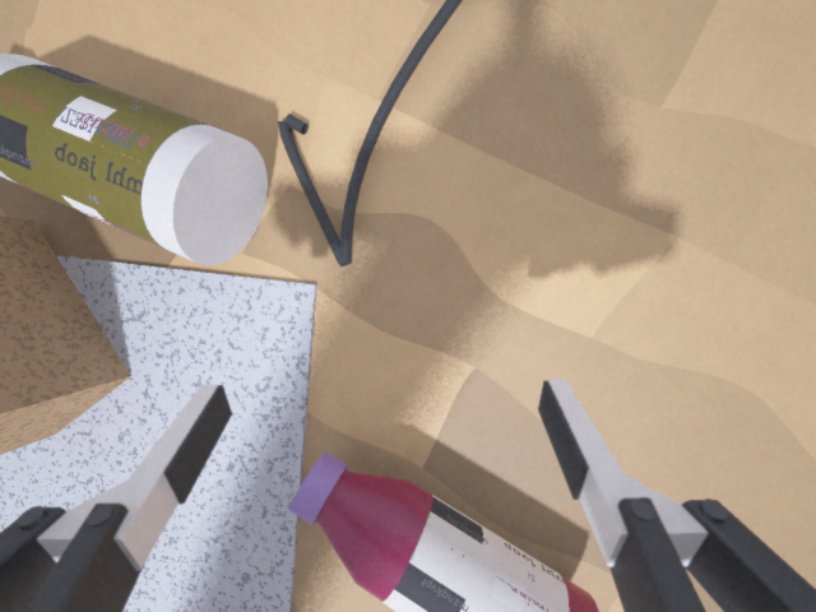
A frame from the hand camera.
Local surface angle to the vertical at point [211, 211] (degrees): 0
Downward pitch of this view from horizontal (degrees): 79
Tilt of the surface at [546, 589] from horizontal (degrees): 73
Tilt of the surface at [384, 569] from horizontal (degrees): 6
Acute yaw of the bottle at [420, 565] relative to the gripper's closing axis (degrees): 29
